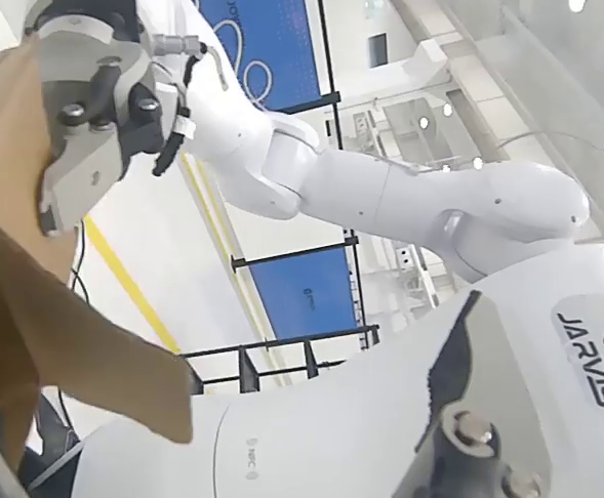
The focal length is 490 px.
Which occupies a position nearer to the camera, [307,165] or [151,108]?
[151,108]

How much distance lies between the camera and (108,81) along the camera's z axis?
7.37 inches

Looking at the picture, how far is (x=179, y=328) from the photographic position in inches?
111.31

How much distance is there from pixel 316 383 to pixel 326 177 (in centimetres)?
23.2

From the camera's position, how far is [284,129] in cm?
55.1

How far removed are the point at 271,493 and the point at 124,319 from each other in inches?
72.51

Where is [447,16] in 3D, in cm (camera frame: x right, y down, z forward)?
(167.7, -270.2, 613.6)

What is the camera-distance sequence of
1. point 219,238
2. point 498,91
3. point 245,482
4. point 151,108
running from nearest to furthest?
point 151,108, point 245,482, point 219,238, point 498,91

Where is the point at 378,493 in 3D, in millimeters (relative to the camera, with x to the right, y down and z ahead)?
(60, 191, 388)

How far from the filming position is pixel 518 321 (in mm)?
394

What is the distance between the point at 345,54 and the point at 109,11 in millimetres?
6257

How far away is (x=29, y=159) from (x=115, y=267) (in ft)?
6.932

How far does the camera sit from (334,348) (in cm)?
405.5

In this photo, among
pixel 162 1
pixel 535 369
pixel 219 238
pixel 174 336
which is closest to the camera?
pixel 162 1

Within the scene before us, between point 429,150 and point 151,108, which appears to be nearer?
point 151,108

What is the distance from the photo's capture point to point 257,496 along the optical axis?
428 mm

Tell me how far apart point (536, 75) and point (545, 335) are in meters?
5.825

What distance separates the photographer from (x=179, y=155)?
3.559 metres

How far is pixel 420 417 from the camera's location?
39.9cm

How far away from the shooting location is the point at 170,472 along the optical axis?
46.3cm

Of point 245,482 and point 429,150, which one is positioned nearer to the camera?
point 245,482

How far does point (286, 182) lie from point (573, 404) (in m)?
0.342

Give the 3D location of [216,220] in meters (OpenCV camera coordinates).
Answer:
(-0.720, -0.241, 4.152)
